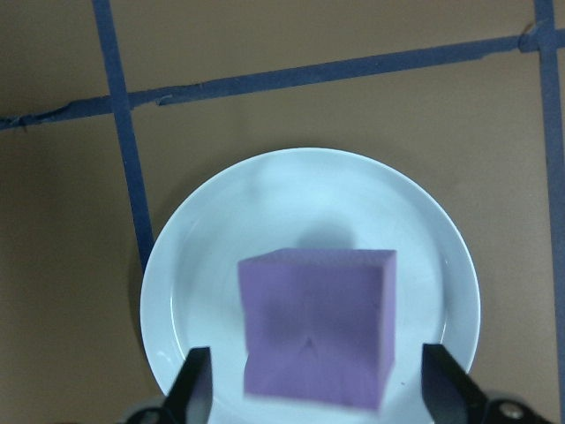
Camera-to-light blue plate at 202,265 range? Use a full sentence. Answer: The camera sees the light blue plate at 202,265 at a depth of 23.9 cm.
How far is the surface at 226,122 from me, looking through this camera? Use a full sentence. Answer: The z-distance from the camera to the surface at 226,122 is 23.5 cm.
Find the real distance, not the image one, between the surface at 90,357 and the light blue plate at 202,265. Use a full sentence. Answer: The Euclidean distance from the surface at 90,357 to the light blue plate at 202,265 measures 9.6 cm.
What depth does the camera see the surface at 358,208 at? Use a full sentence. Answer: The scene depth at the surface at 358,208 is 23.3 cm.
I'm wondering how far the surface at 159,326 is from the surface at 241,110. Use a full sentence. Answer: In the real scene, the surface at 241,110 and the surface at 159,326 are separated by 13.3 cm, point to point.
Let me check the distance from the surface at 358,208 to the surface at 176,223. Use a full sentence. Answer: The straight-line distance between the surface at 358,208 and the surface at 176,223 is 10.4 cm.
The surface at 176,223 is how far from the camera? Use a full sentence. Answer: Looking through the camera, the surface at 176,223 is about 22.9 cm away.
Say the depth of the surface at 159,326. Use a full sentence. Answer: The scene depth at the surface at 159,326 is 23.7 cm.
